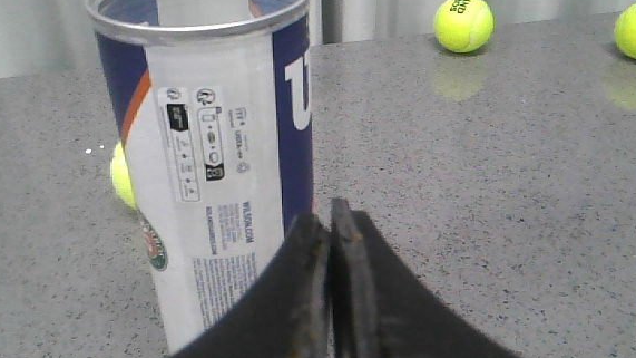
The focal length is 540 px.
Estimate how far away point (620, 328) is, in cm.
31.7
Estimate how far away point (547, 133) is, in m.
0.50
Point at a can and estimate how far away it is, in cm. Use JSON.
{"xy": [202, 41], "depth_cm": 16.3}
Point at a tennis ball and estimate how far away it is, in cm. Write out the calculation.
Location: (465, 17)
Opposite edges: (433, 23), (493, 23)
Size in pixels = 493 - 433 = 60 px
Real size ≈ 6.7 cm
Depth = focal length * real size / size in pixels = 540 * 6.7 / 60 = 60.3 cm
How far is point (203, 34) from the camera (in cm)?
16.2
